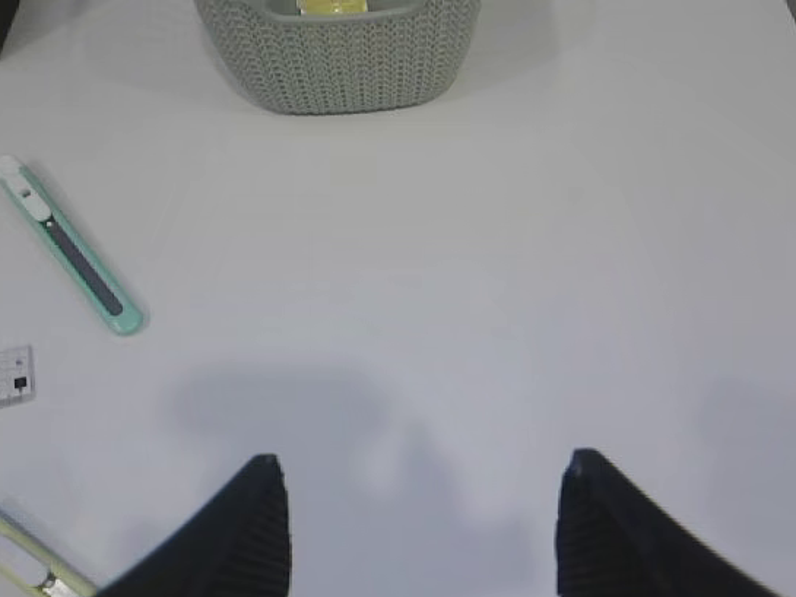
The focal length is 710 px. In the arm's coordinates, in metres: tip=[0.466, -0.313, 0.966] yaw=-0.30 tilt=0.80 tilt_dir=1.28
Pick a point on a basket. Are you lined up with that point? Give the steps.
Basket: pixel (389, 57)
Going straight down, the gripper lands at: (414, 552)
Error right in the image ≈ -0.010 m
Error up in the image ≈ 0.236 m
Image right, in the arm's axes = (cos(yaw), sin(yaw)) = (cos(-0.30), sin(-0.30)) = (0.955, -0.296)
Image up, in the arm's axes = (-sin(yaw), cos(yaw)) = (0.296, 0.955)
Move = error right × image right + error up × image up = -0.010 × (0.955, -0.296) + 0.236 × (0.296, 0.955) = (0.060, 0.228) m
Goal = tip + move = (0.466, -0.313) + (0.060, 0.228) = (0.526, -0.085) m
Length of the move = √(0.060² + 0.228²) = 0.236 m
Lined up (within 0.02 m)? 0.236 ≥ 0.02, so no
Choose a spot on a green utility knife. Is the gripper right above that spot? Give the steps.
Green utility knife: pixel (25, 190)
Going straight down, the gripper lands at: (414, 552)
Error right in the image ≈ -0.196 m
Error up in the image ≈ 0.180 m
Image right, in the arm's axes = (cos(yaw), sin(yaw)) = (cos(-0.30), sin(-0.30)) = (0.955, -0.296)
Image up, in the arm's axes = (-sin(yaw), cos(yaw)) = (0.296, 0.955)
Move = error right × image right + error up × image up = -0.196 × (0.955, -0.296) + 0.180 × (0.296, 0.955) = (-0.134, 0.230) m
Goal = tip + move = (0.466, -0.313) + (-0.134, 0.230) = (0.332, -0.083) m
Length of the move = √((-0.134)² + 0.230²) = 0.266 m
Lined up (within 0.02 m)? 0.266 ≥ 0.02, so no
